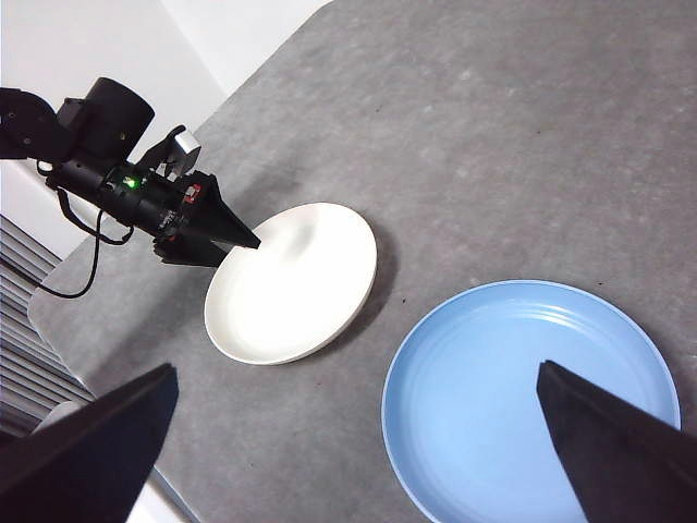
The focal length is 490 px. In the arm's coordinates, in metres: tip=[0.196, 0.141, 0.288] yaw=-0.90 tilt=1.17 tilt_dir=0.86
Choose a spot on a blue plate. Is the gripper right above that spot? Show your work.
Blue plate: at (468, 441)
Where the gripper would land: below the image
Error right in the image ≈ -0.025 m
Error up in the image ≈ 0.089 m
Image right, in the arm's axes = (cos(yaw), sin(yaw)) = (cos(-0.90), sin(-0.90)) = (0.622, -0.783)
Image up, in the arm's axes = (-sin(yaw), cos(yaw)) = (0.783, 0.622)
Move = error right × image right + error up × image up = -0.025 × (0.622, -0.783) + 0.089 × (0.783, 0.622) = (0.054, 0.075) m
Target = tip + move = (0.196, 0.141) + (0.054, 0.075) = (0.250, 0.216) m
Distance to move = √(0.054² + 0.075²) = 0.092 m
Lined up (within 0.02 m)? 0.092 ≥ 0.02, so no
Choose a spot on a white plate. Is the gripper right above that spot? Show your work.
White plate: at (281, 299)
Where the gripper would land: below the image
Error right in the image ≈ -0.195 m
Error up in the image ≈ 0.263 m
Image right, in the arm's axes = (cos(yaw), sin(yaw)) = (cos(-0.90), sin(-0.90)) = (0.622, -0.783)
Image up, in the arm's axes = (-sin(yaw), cos(yaw)) = (0.783, 0.622)
Move = error right × image right + error up × image up = -0.195 × (0.622, -0.783) + 0.263 × (0.783, 0.622) = (0.085, 0.316) m
Target = tip + move = (0.196, 0.141) + (0.085, 0.316) = (0.281, 0.457) m
Distance to move = √(0.085² + 0.316²) = 0.327 m
Lined up (within 0.02 m)? 0.327 ≥ 0.02, so no
